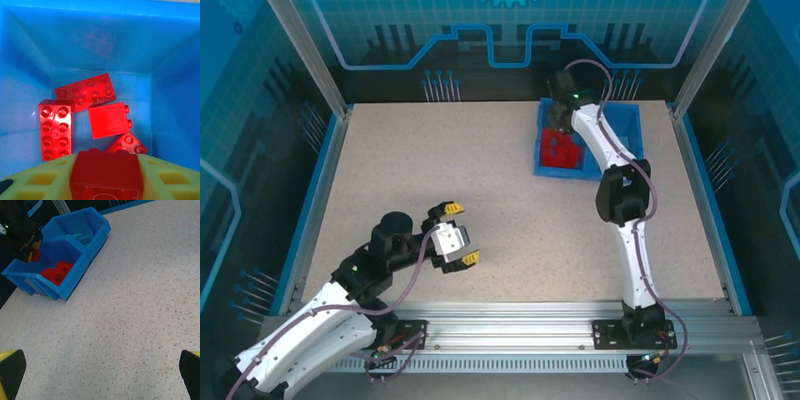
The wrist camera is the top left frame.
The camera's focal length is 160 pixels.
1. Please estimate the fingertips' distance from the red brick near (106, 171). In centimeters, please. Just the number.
1.7
